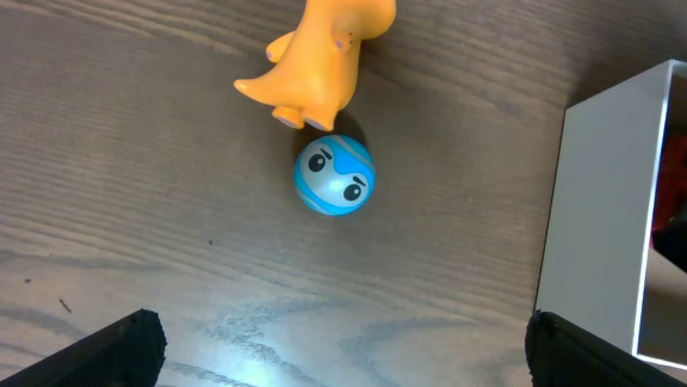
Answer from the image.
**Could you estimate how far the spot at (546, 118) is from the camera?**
Looks like 34 cm.

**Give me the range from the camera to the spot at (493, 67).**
Roughly 34 cm.

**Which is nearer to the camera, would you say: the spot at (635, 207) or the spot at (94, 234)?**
I'd say the spot at (635, 207).

